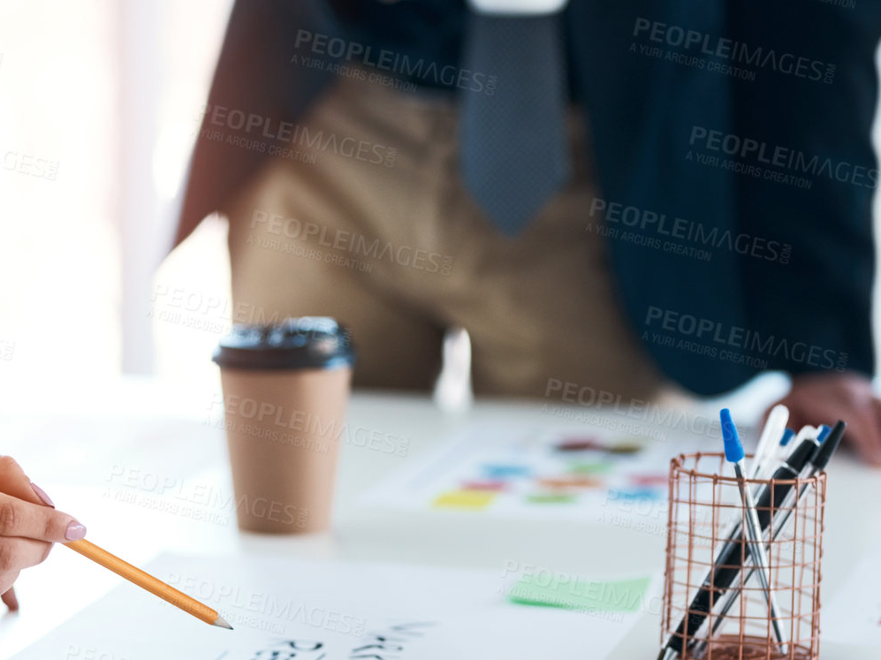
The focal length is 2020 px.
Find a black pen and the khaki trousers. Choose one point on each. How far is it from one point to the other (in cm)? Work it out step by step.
Black pen: pixel (780, 522), depth: about 100.0 cm
Khaki trousers: pixel (428, 256), depth: about 165.8 cm
Offset across the image: about 23.8 cm
Depth offset = 165.8 - 100.0 = 65.8 cm
Distance = sqrt(offset across the image^2 + depth offset^2) = sqrt(23.8^2 + 65.8^2) = 70.0 cm
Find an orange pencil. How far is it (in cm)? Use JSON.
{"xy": [126, 571], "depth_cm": 97.2}
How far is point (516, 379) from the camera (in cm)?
170.5
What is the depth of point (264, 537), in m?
1.255
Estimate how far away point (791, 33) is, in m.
1.492
